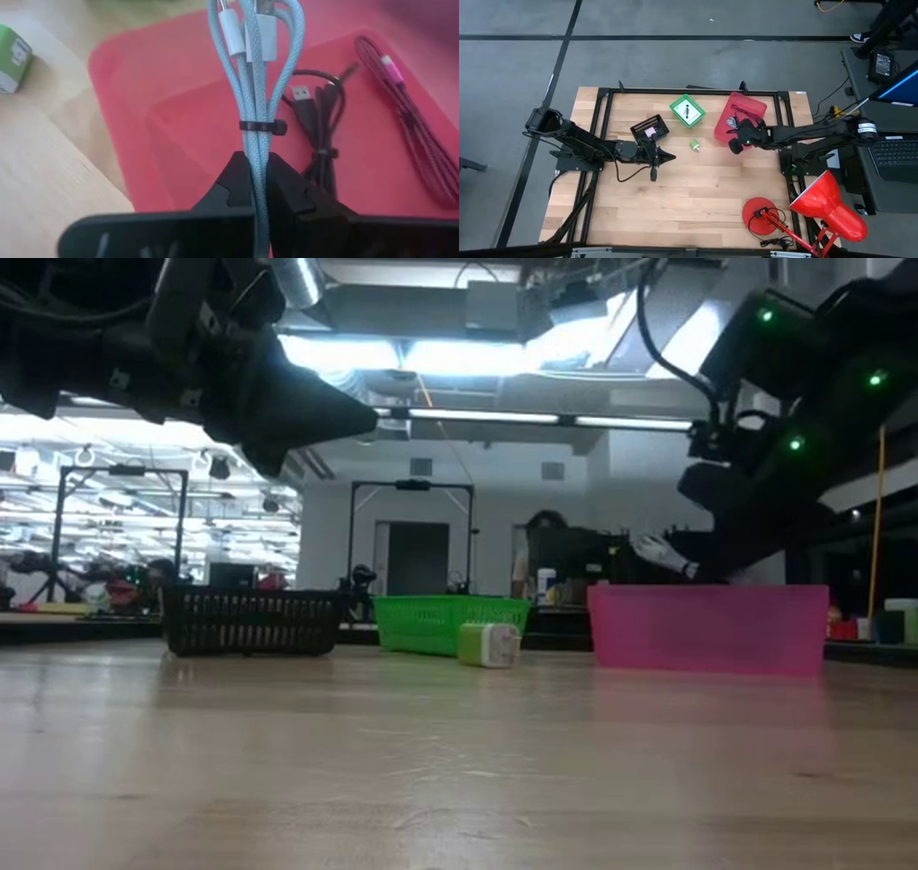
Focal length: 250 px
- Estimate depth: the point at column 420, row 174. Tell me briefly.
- 194 mm, roughly.
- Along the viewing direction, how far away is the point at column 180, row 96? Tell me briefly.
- 205 mm from the camera.
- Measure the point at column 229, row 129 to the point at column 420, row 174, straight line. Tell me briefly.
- Best guess: 154 mm.
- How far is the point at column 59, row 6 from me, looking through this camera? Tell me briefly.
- It's about 229 mm away.
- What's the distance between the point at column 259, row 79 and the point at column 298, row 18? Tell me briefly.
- Around 31 mm, point to point.
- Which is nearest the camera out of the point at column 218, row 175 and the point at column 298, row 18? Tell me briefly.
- It looks like the point at column 298, row 18 is nearer.
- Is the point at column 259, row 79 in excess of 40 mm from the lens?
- Yes
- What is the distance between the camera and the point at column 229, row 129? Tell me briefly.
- I'd say 197 mm.
